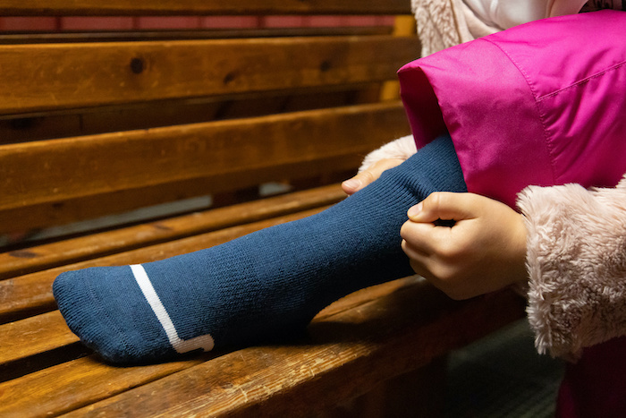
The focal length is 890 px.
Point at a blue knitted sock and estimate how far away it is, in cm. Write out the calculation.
Position in the image: (253, 272)
Opposite edges: (81, 336), (464, 190)
Apparent size = √((464 - 81)² + (336 - 190)²) = 410 px
Real size ≈ 28.0 cm
Distance = focal length · real size / apparent size = 890 · 28.0 / 410 = 60.8 cm
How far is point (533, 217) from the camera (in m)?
0.577
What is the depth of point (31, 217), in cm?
87.3
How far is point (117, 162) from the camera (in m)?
0.854
